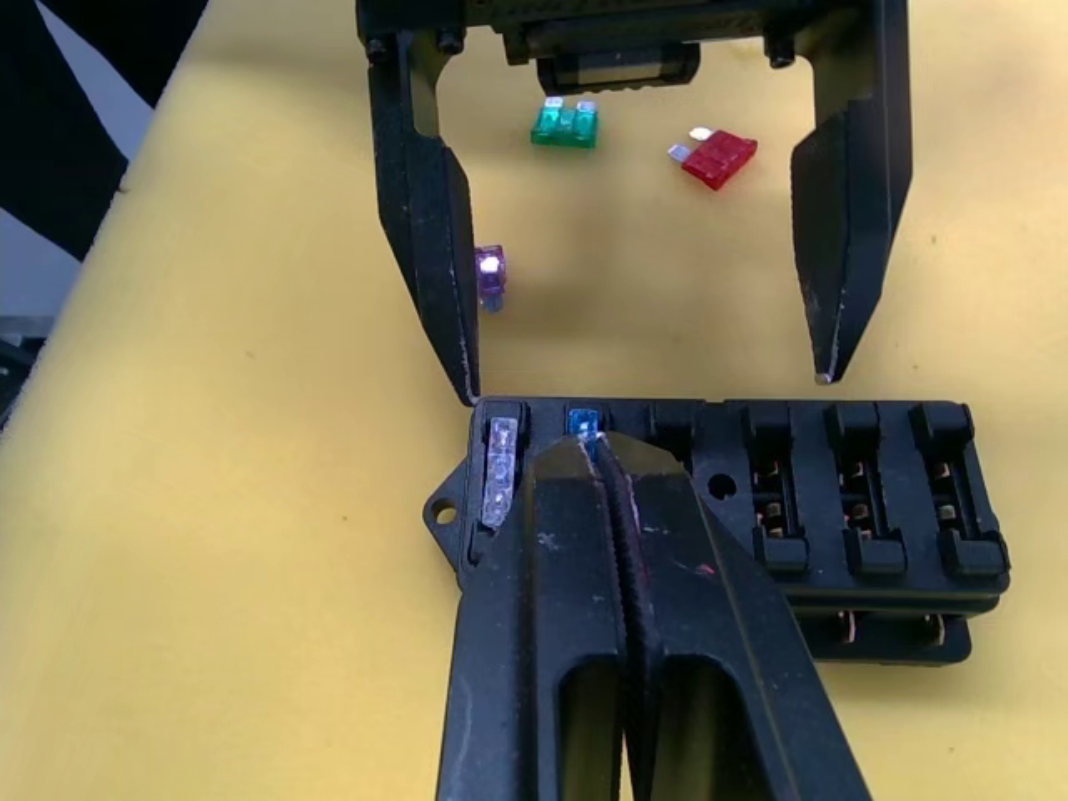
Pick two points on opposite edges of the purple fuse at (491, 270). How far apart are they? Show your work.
Real span ≈ 1.7 cm
Edge pixels: (491, 246), (491, 311)
Apparent span = 311 - 246 = 65 px
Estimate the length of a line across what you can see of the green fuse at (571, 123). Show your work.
Real span ≈ 1.8 cm
Edge pixels: (537, 121), (598, 126)
Apparent span = √((598 - 537)² + (126 - 121)²) = 61 px
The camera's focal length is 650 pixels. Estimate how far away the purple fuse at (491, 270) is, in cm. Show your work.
Depth = focal length · real span / apparent span = 650 · 1.7 / 65 = 17.0 cm
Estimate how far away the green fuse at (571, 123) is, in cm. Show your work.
Depth = focal length · real span / apparent span = 650 · 1.8 / 61 = 19.2 cm
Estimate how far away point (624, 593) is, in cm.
6.4
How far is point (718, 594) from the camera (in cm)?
6.2
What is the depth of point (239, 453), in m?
0.151
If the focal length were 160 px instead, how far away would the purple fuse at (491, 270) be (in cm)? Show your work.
Depth = focal length · real span / apparent span = 160 · 1.7 / 65 = 4.2 cm
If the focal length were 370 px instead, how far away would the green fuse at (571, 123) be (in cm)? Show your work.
Depth = focal length · real span / apparent span = 370 · 1.8 / 61 = 10.9 cm
